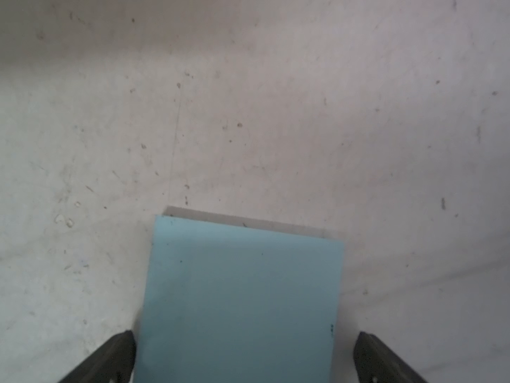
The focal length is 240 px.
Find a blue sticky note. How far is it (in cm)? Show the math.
Location: (240, 307)
Endpoints: (140, 318), (333, 341)
Apparent size = sqrt((333 - 140)^2 + (341 - 318)^2) = 194 px
Real size: about 7.9 cm
Depth = focal length * real size / apparent size = 240 * 7.9 / 194 = 9.8 cm
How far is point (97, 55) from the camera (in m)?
0.10
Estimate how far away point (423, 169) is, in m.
0.10
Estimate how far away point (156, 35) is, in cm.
10.5
